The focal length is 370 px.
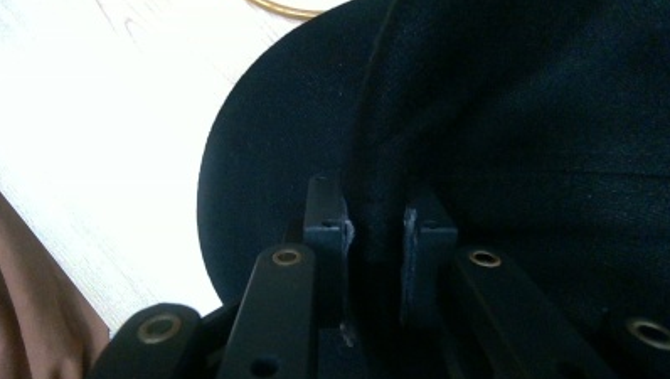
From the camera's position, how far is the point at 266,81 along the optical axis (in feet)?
0.517

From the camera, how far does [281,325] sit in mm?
57

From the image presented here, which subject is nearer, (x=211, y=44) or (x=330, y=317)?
(x=330, y=317)

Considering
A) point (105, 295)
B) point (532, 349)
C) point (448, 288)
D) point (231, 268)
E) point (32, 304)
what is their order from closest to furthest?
point (532, 349)
point (448, 288)
point (231, 268)
point (105, 295)
point (32, 304)

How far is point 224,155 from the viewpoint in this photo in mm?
163

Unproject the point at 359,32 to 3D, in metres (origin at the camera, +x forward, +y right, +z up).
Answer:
(0.144, 0.010, 0.062)

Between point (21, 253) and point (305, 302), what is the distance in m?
0.283

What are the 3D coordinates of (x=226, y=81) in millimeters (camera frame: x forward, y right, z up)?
(224, -67, 67)

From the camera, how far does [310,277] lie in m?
0.070

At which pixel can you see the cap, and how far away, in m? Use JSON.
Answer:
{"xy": [517, 127], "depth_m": 0.121}

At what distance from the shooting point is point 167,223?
22.3 cm

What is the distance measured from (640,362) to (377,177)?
2.38 inches

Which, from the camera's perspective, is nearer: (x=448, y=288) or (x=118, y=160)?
(x=448, y=288)

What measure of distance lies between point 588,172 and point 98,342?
1.050 ft

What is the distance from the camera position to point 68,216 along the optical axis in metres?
0.221

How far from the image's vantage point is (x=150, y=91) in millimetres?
224

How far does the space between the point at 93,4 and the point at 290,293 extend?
257 mm

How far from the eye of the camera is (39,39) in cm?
22.7
